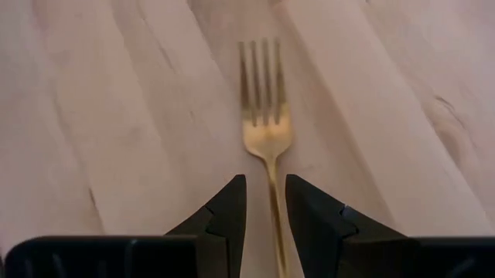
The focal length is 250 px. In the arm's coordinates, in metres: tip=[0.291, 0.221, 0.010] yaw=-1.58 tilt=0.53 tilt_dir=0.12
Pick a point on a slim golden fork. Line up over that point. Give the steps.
Slim golden fork: at (265, 123)
Where the gripper would land: (269, 182)
Error right in the picture ≈ -0.002 m
Error up in the picture ≈ 0.031 m
Picture right, in the arm's axes = (cos(yaw), sin(yaw)) = (cos(-1.58), sin(-1.58)) = (-0.009, -1.000)
Picture up, in the arm's axes = (-sin(yaw), cos(yaw)) = (1.000, -0.009)
Move = error right · picture right + error up · picture up = -0.002 · (-0.009, -1.000) + 0.031 · (1.000, -0.009) = (0.031, 0.002) m
Goal = tip + move = (0.291, 0.221) + (0.031, 0.002) = (0.322, 0.223) m
Distance to move = √(0.031² + 0.002²) = 0.031 m
Lined up before the move (within 0.02 m)? 0.031 ≥ 0.02, so no
